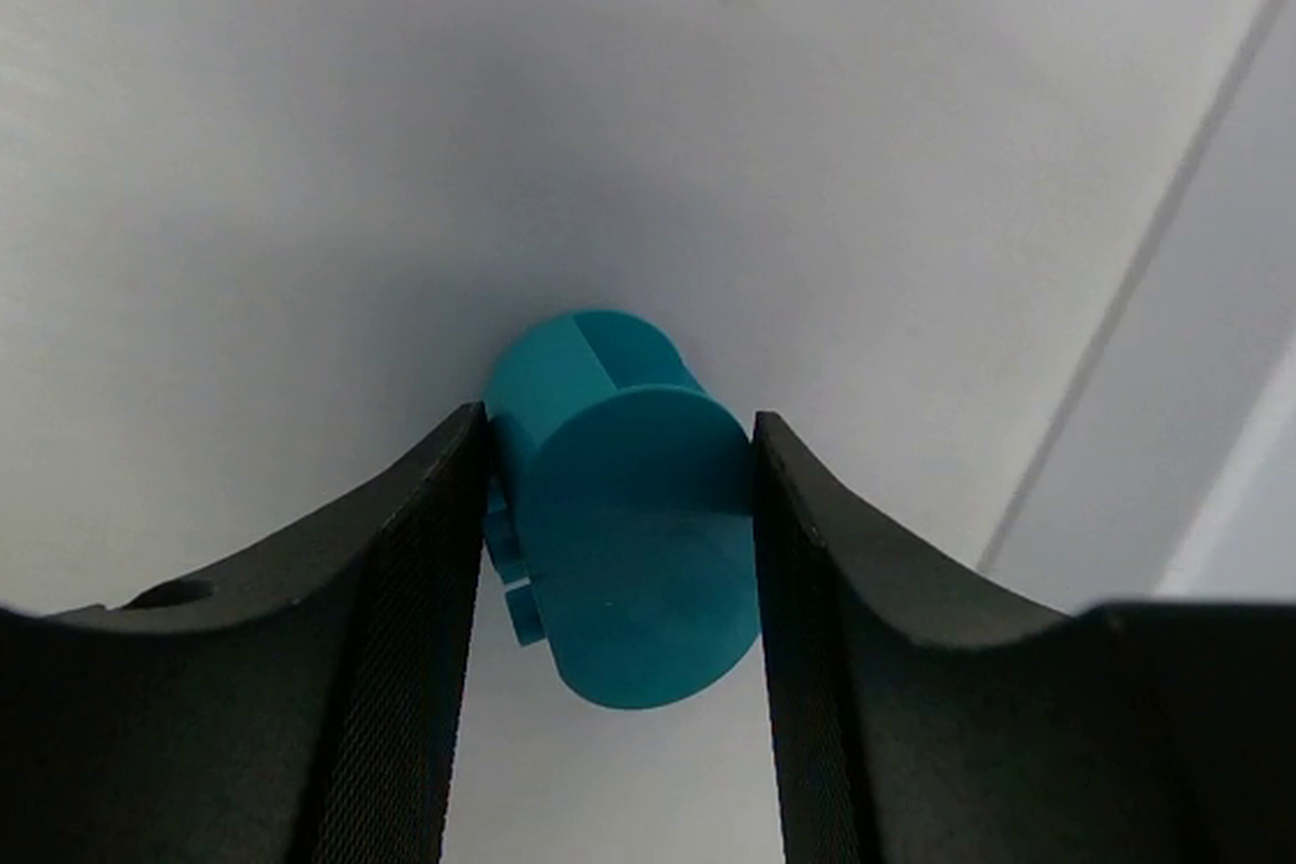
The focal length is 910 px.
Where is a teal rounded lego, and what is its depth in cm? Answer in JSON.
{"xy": [627, 530], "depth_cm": 13.0}
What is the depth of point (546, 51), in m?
0.14
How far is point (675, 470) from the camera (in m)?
0.13
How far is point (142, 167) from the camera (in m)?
0.12
